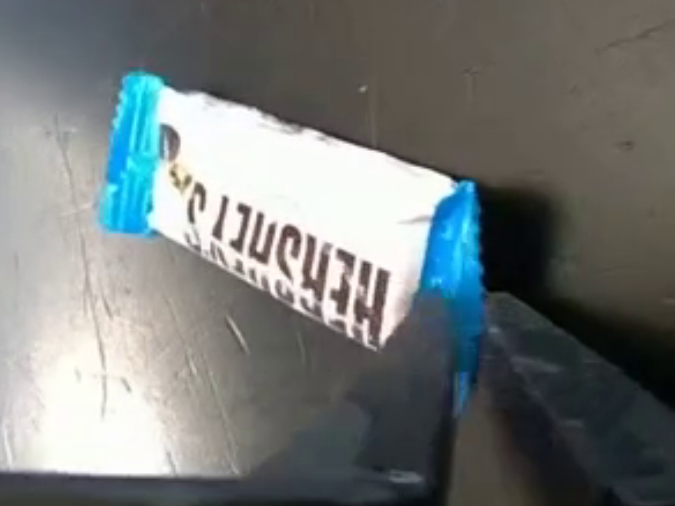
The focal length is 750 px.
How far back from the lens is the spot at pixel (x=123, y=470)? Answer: 179mm.
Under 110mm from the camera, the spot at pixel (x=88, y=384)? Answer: No.
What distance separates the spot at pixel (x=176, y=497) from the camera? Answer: 37mm.
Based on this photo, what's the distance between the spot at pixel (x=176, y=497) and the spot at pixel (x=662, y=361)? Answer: 75mm.
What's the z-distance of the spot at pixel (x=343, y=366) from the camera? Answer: 131mm.
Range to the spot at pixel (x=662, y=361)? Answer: 94mm.
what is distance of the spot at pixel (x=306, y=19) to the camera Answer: 134mm.
